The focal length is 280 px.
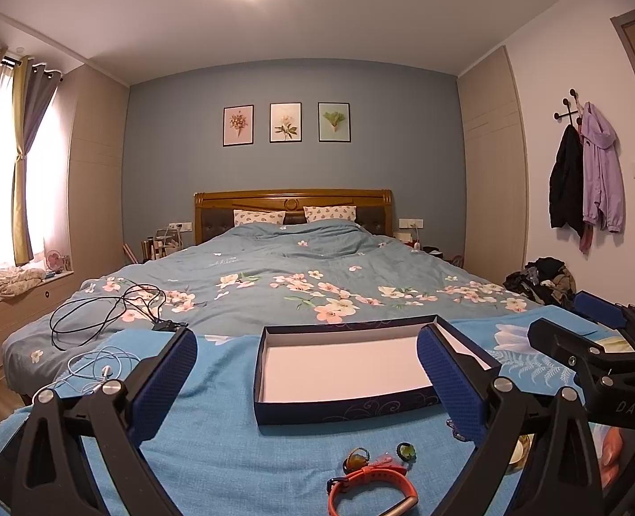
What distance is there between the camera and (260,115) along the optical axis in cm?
227.5

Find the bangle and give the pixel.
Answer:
[519, 455]

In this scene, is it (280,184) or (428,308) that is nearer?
(428,308)

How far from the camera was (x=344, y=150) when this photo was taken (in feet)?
7.787

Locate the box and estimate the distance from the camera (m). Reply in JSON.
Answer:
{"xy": [343, 402], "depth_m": 0.244}

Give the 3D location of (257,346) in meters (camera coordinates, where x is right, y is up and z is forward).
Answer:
(-0.092, -0.138, 0.403)

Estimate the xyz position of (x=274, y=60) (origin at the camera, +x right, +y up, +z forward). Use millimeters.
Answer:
(-405, 1942, 2172)

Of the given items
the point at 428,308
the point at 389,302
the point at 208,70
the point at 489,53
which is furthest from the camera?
the point at 208,70

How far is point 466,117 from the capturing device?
7.424 feet

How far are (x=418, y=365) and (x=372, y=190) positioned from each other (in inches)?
87.55

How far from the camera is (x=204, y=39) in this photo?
64.67 inches

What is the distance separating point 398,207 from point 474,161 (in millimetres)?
945

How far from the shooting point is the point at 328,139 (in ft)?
7.707

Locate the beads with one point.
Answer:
(454, 428)

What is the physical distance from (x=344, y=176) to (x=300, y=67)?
3.928ft

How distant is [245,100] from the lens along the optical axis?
2239 mm

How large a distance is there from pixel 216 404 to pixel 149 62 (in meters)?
2.924

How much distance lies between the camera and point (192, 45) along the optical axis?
5.529 ft

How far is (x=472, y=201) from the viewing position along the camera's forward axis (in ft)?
7.892

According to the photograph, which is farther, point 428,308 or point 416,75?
point 416,75
